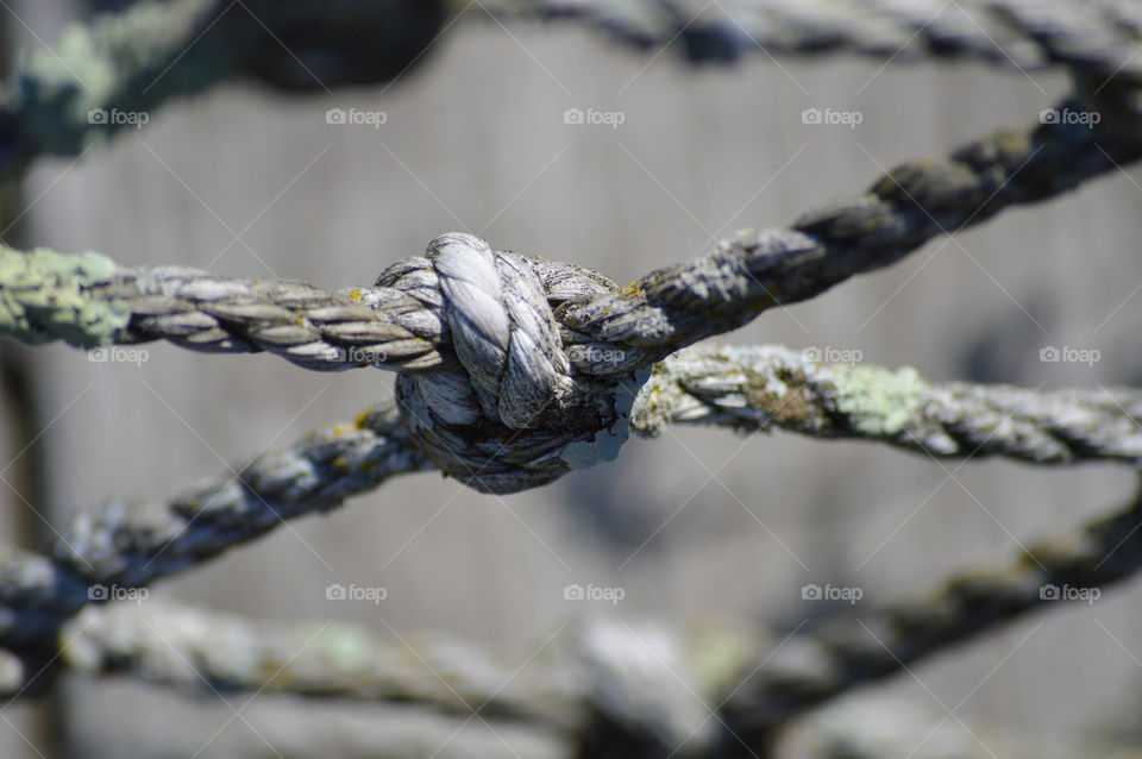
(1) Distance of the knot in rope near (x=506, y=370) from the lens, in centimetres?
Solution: It's 11.5 centimetres away.
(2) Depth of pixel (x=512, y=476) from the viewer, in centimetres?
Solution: That's 12.6 centimetres.
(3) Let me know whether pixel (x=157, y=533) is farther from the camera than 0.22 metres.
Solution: no
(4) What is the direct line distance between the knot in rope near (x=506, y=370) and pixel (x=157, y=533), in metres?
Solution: 0.066 metres or so.
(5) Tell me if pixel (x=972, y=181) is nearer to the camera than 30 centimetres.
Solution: yes
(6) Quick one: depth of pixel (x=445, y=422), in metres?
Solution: Its depth is about 0.124 metres.
